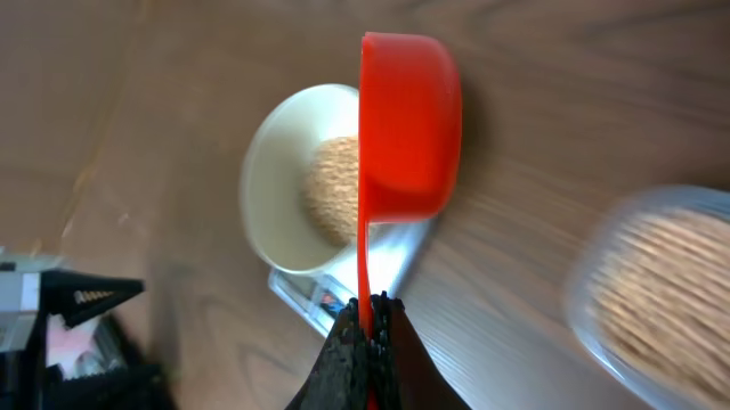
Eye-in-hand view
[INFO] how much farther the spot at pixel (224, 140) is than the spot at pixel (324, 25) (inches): 3.5
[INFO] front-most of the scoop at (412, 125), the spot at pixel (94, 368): scoop at (412, 125)
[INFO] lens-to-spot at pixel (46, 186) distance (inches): 33.5
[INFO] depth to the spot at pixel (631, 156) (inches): 10.9
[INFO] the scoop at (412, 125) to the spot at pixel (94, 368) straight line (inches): 32.0
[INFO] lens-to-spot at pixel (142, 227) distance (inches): 27.2
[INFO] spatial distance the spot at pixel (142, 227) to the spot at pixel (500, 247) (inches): 25.5
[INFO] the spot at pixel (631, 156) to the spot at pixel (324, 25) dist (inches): 15.4
